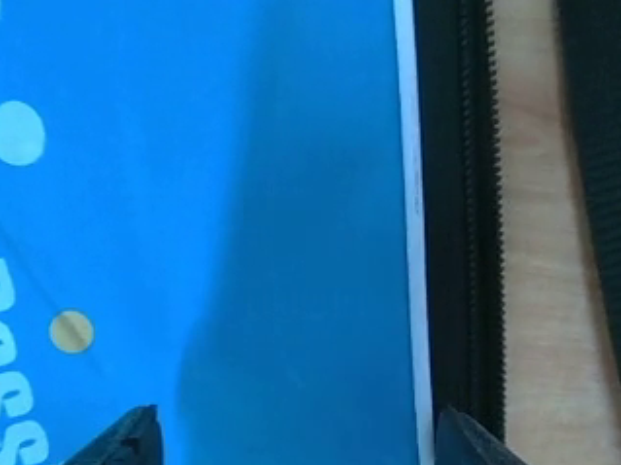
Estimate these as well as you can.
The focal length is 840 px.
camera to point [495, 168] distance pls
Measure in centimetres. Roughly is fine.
Depth: 15 centimetres.

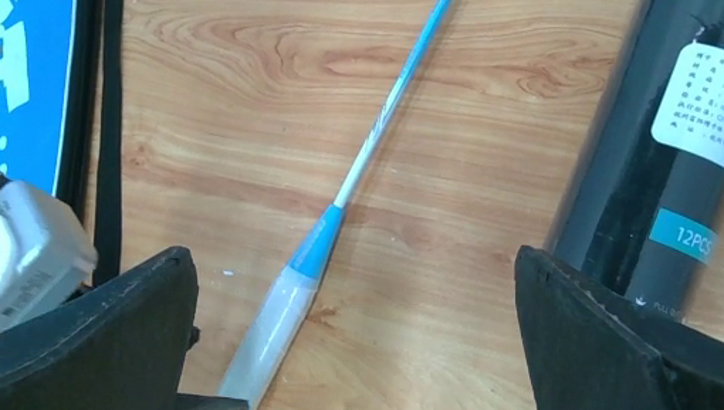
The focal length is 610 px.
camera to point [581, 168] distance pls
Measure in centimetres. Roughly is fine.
Depth: 27 centimetres.

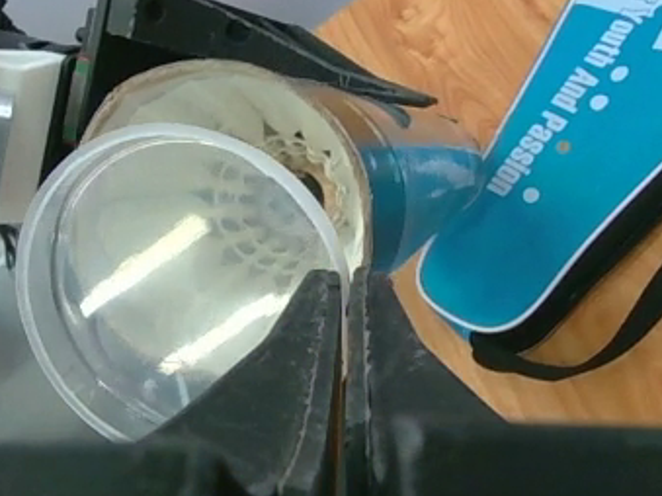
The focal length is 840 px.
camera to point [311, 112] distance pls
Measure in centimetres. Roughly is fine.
Depth: 16 centimetres.

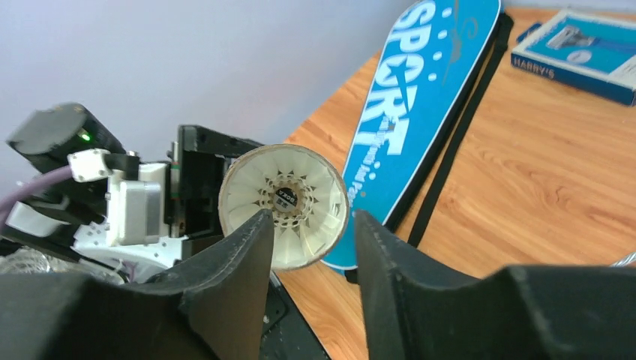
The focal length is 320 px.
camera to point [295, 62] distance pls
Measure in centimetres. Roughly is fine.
Depth: 75 centimetres.

